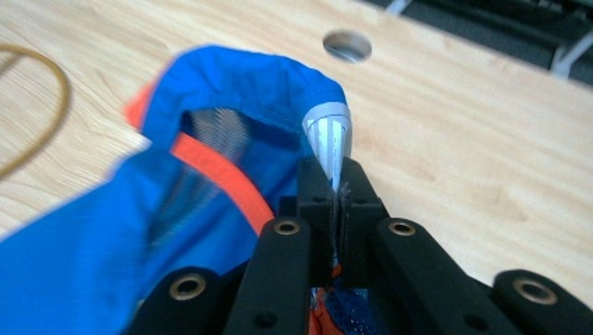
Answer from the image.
[request] Which would the camera see as farther away: the point at [588, 101] or the point at [301, 235]? Reply in plain English.
[reply] Comparing the point at [588, 101] with the point at [301, 235], the object at greater depth is the point at [588, 101].
[request] Which would the camera see as farther away: the point at [95, 268] or the point at [369, 225]? Reply in plain English.
[reply] Comparing the point at [95, 268] with the point at [369, 225], the object at greater depth is the point at [95, 268].
[request] Which would the camera see as farther away: the point at [55, 286] or the point at [320, 179]? Reply in plain English.
[reply] Comparing the point at [55, 286] with the point at [320, 179], the object at greater depth is the point at [55, 286].
[request] How far off is the point at [515, 208] from whoever took this picture? A rough figure will do. Reply in plain English.
[reply] The range from the camera to the point at [515, 208] is 22 cm.
[request] If you stretched a string from the point at [369, 225] straight to the point at [320, 179], how long would it be? A rough figure will do. Reply in plain English.
[reply] The distance from the point at [369, 225] to the point at [320, 179] is 2 cm.
[request] Next, the distance between the point at [588, 101] and the point at [55, 286]. A rough figure will do. Reply in plain English.
[reply] distance from the point at [588, 101] to the point at [55, 286] is roughly 45 cm
